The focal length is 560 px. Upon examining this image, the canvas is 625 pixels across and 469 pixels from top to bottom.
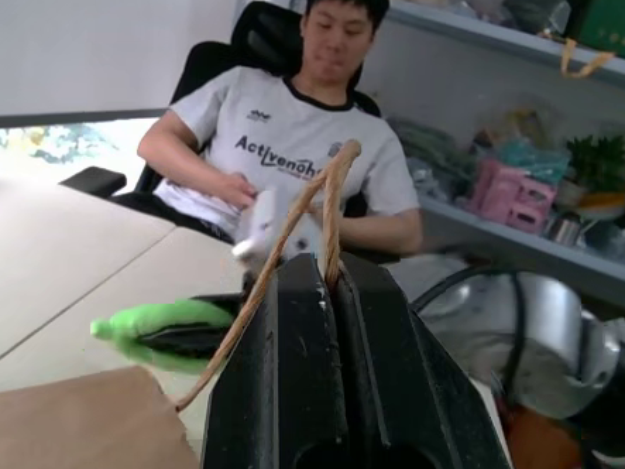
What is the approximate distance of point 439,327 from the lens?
305 millimetres

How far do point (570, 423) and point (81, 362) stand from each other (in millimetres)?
323

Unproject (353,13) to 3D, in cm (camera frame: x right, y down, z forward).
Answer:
(7.6, -42.2, 106.6)

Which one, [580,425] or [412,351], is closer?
[412,351]

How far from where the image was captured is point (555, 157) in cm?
149.9

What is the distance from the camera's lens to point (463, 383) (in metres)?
0.070

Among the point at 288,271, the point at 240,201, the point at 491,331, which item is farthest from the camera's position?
the point at 240,201

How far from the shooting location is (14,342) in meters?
0.390

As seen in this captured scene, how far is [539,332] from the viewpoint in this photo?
0.295 meters

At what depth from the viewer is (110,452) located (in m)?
0.305

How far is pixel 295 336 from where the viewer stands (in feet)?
0.230

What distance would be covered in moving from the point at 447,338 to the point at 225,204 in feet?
2.688

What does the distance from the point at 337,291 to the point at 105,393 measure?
0.310 m

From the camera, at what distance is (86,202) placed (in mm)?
686

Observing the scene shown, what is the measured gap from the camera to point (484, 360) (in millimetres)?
304

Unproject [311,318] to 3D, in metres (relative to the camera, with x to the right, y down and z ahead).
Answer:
(0.000, 0.011, 0.074)

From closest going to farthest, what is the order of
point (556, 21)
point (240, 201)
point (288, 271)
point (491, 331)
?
point (288, 271)
point (491, 331)
point (240, 201)
point (556, 21)

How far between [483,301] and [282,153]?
916mm

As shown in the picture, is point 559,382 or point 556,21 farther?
point 556,21

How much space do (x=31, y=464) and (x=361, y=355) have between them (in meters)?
0.285

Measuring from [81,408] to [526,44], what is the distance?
135.8cm

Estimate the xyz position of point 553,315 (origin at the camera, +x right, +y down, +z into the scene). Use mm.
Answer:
(127, 43, 303)

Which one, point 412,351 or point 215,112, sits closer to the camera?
point 412,351
